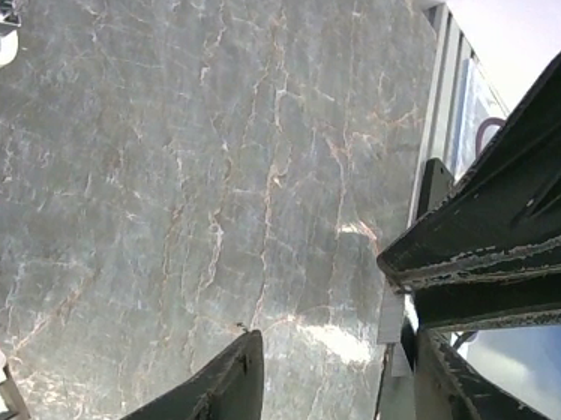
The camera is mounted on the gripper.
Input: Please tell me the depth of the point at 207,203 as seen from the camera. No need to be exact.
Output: It's about 34cm away.
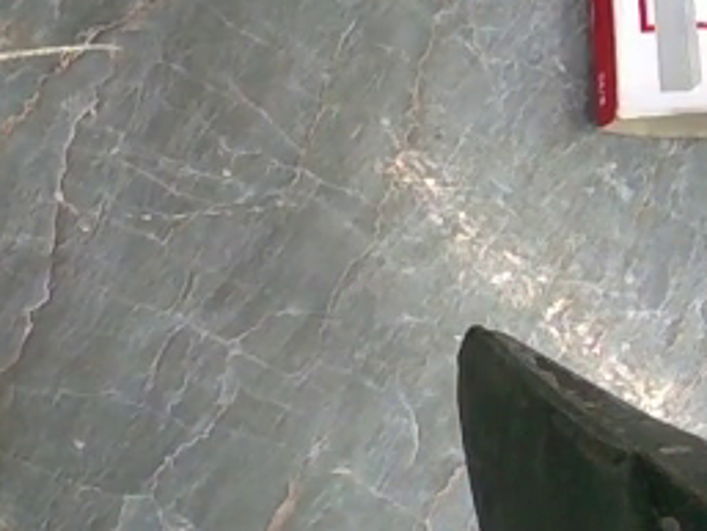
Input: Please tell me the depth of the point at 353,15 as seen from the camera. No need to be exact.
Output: It's about 27cm away.
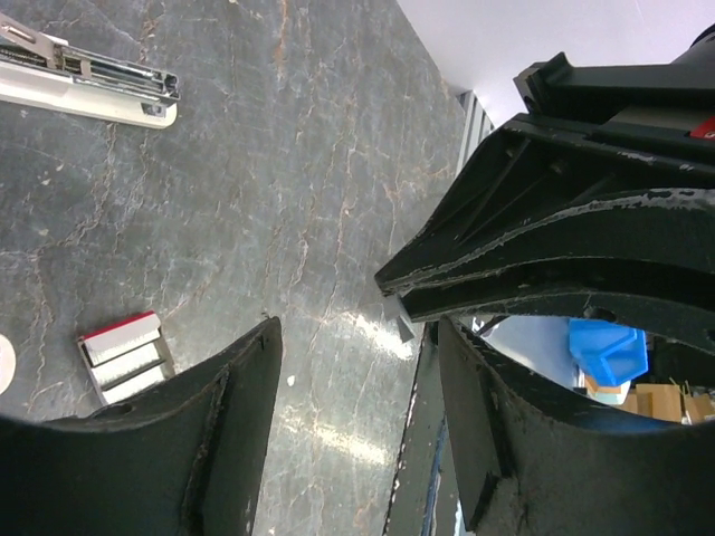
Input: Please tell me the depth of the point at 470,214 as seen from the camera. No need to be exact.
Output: It's about 17cm away.
